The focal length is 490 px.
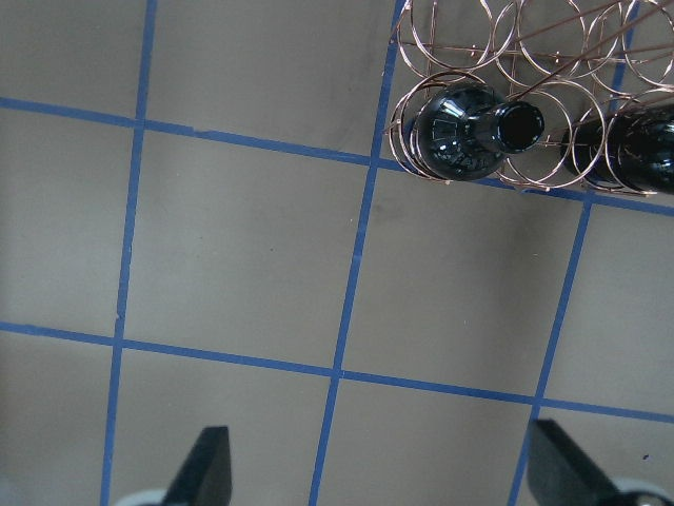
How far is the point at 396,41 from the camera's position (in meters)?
0.492

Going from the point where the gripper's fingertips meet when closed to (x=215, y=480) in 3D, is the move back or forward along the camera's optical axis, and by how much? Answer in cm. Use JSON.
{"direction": "back", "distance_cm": 3.1}

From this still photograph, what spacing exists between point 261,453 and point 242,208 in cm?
28.7

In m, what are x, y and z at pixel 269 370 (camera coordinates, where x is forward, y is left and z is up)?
(0.550, 0.084, -0.136)

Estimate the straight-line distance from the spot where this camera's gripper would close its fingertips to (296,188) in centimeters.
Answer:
38.1

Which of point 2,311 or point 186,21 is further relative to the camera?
point 2,311

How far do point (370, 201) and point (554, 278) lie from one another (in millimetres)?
223

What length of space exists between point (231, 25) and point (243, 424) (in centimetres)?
43.1

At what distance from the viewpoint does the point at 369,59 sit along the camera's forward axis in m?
0.494

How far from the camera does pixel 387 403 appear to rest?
0.561 metres

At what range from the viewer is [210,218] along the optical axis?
0.517 meters

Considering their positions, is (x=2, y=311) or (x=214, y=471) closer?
(x=214, y=471)

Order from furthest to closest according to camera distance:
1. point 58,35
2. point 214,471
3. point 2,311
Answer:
1. point 2,311
2. point 58,35
3. point 214,471

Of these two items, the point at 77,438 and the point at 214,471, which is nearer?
the point at 214,471

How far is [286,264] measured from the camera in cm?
52.9

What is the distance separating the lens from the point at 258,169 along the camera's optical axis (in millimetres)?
510

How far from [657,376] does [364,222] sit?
389 mm

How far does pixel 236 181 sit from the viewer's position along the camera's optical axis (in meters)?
0.511

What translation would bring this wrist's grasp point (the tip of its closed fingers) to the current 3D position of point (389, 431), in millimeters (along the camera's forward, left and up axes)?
(408, -43, -152)

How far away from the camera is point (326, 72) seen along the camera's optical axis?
0.495 m

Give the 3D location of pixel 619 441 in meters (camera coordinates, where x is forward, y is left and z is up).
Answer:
(0.579, -0.331, -0.229)

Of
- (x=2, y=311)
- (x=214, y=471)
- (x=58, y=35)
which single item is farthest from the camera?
(x=2, y=311)

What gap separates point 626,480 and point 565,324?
22.0 centimetres

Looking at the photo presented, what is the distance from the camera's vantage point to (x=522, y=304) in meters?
0.545

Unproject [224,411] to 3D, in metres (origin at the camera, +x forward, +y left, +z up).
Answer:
(0.557, 0.135, -0.185)

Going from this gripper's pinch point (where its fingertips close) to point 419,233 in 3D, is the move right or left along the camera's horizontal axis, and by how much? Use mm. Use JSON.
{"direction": "right", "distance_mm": 72}

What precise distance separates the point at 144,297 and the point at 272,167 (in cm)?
20.0
